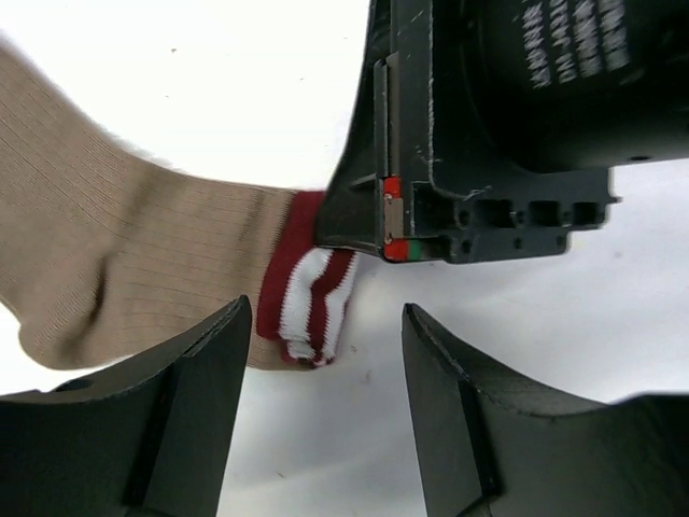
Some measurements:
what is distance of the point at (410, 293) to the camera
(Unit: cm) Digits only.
20.6

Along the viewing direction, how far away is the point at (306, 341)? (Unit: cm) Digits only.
18.5

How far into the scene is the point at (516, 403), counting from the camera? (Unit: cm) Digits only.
6.5

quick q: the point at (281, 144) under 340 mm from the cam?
yes

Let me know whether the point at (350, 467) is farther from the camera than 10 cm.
yes

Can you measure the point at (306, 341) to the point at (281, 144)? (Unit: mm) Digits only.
94

